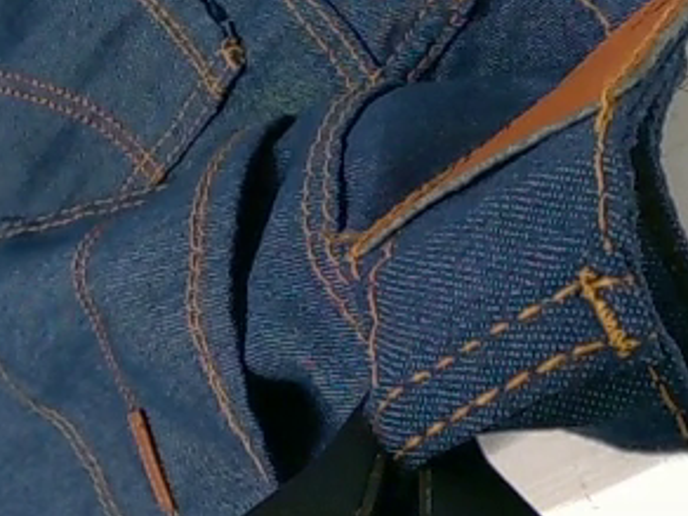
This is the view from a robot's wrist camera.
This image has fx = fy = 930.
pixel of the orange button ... Not visible.
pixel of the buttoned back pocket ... Not found.
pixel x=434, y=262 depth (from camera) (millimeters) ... 118
